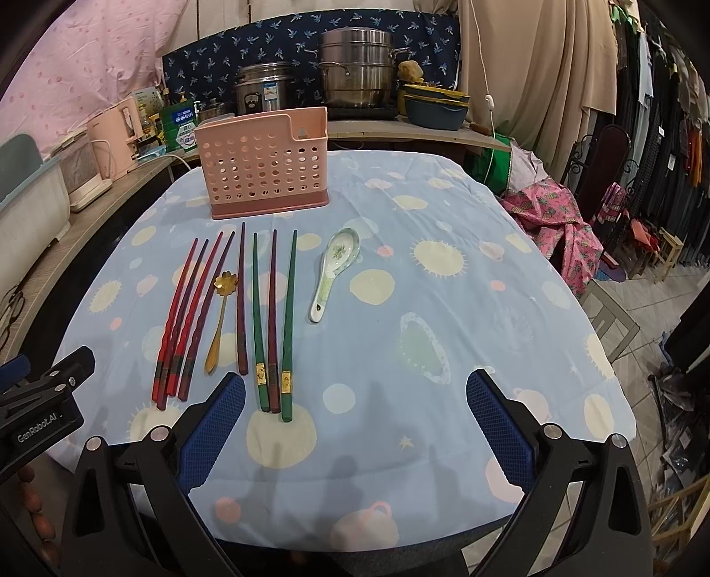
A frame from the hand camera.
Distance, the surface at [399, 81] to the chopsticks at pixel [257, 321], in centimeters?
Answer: 110.6 cm
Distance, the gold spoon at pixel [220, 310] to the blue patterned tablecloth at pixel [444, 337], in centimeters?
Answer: 21.6 cm
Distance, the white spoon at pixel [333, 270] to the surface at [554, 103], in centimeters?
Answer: 137.1 cm
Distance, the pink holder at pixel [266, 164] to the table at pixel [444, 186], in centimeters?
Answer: 31.4 cm
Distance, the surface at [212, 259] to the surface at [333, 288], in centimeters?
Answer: 16.2 cm
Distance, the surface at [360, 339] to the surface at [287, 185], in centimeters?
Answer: 25.3 cm
